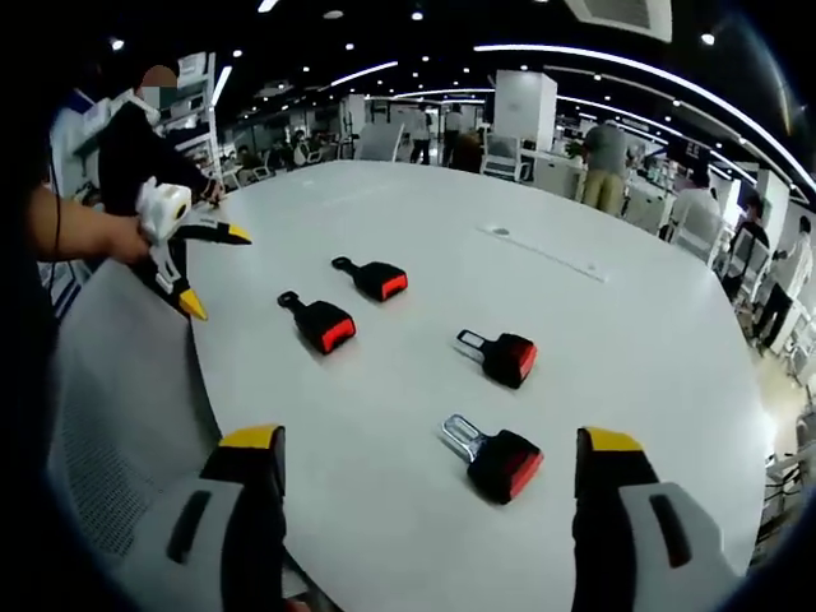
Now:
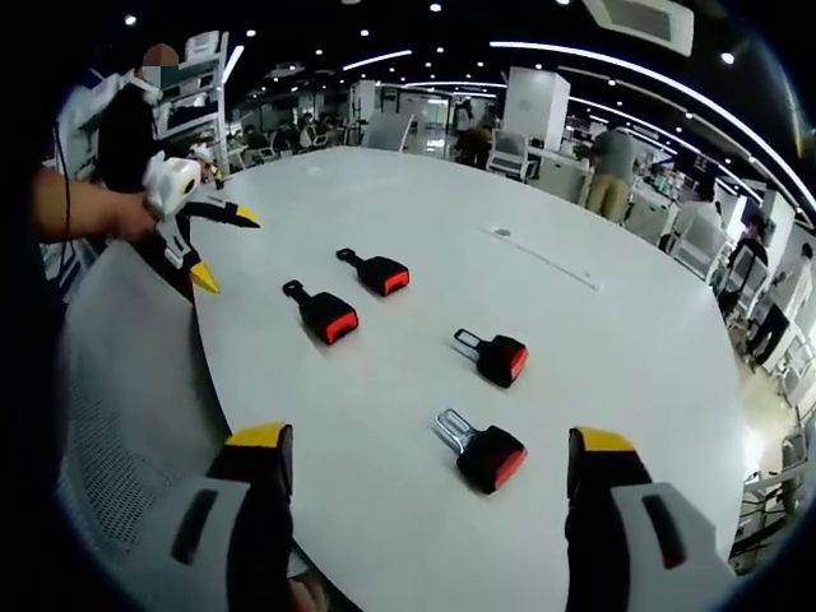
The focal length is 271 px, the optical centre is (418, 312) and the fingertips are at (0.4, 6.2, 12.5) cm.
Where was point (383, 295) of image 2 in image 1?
[380, 300]
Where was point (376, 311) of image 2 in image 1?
[374, 317]
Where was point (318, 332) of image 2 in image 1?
[314, 341]
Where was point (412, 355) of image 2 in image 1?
[413, 359]
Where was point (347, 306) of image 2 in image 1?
[344, 314]
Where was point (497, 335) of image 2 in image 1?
[503, 334]
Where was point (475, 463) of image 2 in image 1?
[487, 471]
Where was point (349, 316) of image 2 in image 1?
[346, 324]
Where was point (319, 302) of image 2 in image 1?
[314, 311]
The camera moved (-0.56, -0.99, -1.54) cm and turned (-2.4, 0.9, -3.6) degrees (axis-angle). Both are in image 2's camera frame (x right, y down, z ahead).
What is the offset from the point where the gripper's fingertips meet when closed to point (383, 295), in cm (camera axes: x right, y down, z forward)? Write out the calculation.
Match in image 1: (380, 300)
Lens distortion: small
With the camera's turn undone = (380, 300) rotated by (2.4, -0.9, 3.6) degrees = (377, 286)
Disparity in y = 286 - 295 = -9 px, too small to triangulate
Estimated depth: about 37.2 cm
Right of the camera = (x - centre x) * depth / focal length = (383 - 418) * 37.2 / 271 = -4.8 cm
Down from the camera = (y - centre y) * depth / focal length = (295 - 312) * 37.2 / 271 = -2.3 cm
Offset = (right, down, depth) - fingertips = (-4.8, -2.3, 37.2) - (0.4, 6.2, 12.5) = (-5.2, -8.5, 24.7) cm
Between the fingers? no
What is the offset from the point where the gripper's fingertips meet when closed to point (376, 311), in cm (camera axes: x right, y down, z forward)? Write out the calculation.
Match in image 1: (374, 317)
Lens distortion: small
With the camera's turn undone = (374, 317) rotated by (2.4, -0.9, 3.6) degrees = (370, 303)
Disparity in y = 303 - 311 = -8 px, too small to triangulate
Estimated depth: about 35.5 cm
Right of the camera = (x - centre x) * depth / focal length = (376 - 418) * 35.5 / 271 = -5.5 cm
Down from the camera = (y - centre y) * depth / focal length = (311 - 312) * 35.5 / 271 = -0.1 cm
Offset = (right, down, depth) - fingertips = (-5.5, -0.1, 35.5) - (0.4, 6.2, 12.5) = (-5.9, -6.3, 23.0) cm
Between the fingers? no
